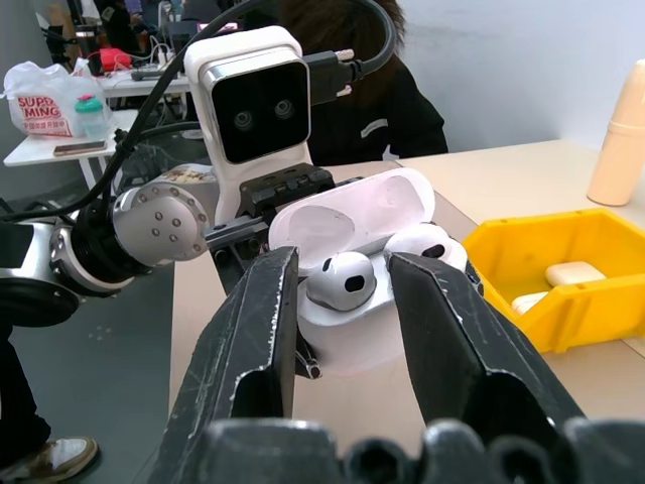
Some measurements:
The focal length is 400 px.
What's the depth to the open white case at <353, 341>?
0.111 m
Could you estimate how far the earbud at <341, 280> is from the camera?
0.106 m
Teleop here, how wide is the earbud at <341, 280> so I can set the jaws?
0.018 m
